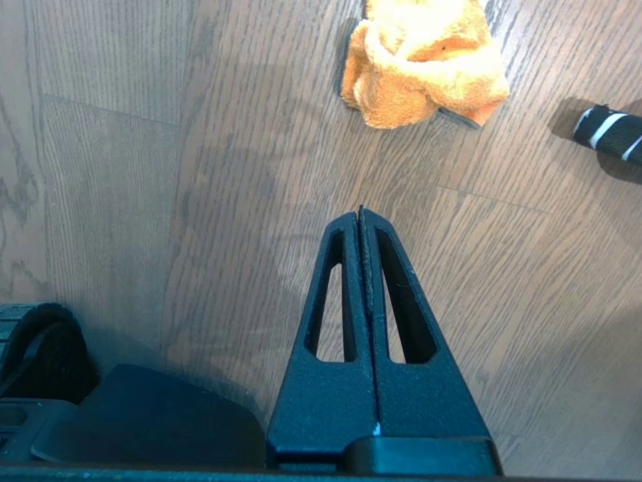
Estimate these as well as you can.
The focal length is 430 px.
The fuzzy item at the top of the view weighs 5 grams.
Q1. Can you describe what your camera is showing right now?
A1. I'm looking down at a wood-grain surface, with my dark gripper fingers reaching up from the bottom of the view. A crumpled orange cloth lies near the top, and a black object with white stripes is at the right edge. Some dark, bulky parts fill the lower left corner.

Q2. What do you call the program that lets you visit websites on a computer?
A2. A web browser.

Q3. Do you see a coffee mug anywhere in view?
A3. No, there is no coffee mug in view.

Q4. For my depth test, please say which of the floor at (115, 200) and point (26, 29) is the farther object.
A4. floor at (115, 200)

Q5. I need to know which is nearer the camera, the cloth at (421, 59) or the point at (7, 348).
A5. cloth

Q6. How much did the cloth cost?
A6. I can't tell from the image.

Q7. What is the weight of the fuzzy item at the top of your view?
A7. It weighs 5 grams.

